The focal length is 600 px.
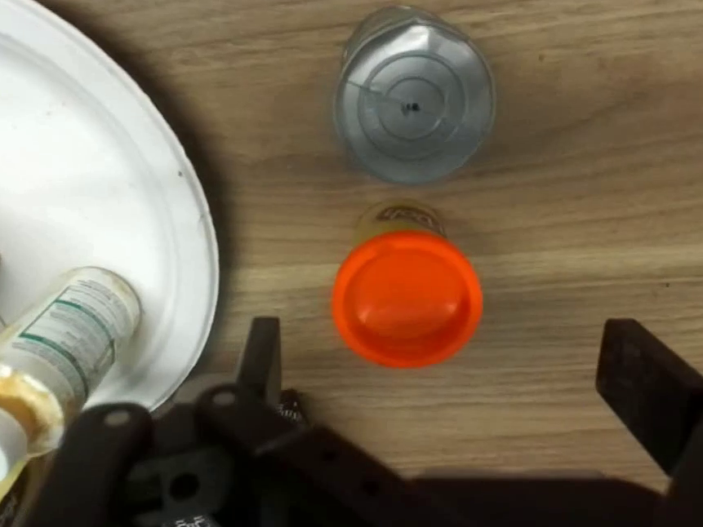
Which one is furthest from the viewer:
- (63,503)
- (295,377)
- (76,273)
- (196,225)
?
(295,377)

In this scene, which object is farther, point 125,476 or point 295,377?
point 295,377

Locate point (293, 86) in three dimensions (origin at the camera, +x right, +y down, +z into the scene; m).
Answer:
(-0.022, -0.067, 0.226)

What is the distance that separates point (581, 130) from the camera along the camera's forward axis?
0.757 feet

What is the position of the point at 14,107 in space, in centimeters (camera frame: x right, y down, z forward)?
(-13.3, -6.2, 23.0)

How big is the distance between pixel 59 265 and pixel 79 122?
0.07 metres

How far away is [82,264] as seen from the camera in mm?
262

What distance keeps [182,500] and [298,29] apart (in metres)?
0.17

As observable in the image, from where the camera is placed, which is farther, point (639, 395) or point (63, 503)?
point (639, 395)

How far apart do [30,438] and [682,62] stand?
0.862 feet

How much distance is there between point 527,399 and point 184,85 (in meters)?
0.21

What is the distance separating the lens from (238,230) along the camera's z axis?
0.833 feet

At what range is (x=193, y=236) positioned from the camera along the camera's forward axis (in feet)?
0.77

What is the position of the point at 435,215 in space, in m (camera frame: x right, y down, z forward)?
(0.034, -0.019, 0.244)

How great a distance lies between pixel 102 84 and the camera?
0.21m

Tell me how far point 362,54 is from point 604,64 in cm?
10.8

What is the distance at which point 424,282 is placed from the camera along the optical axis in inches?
8.02

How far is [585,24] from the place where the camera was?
21.4 centimetres

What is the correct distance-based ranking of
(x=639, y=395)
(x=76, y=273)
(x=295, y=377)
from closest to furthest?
(x=639, y=395) < (x=76, y=273) < (x=295, y=377)

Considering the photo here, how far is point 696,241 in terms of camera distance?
9.82 inches

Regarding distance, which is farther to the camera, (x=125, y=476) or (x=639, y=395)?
(x=639, y=395)

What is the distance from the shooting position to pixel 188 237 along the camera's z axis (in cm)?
23.4

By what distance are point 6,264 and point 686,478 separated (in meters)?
0.27
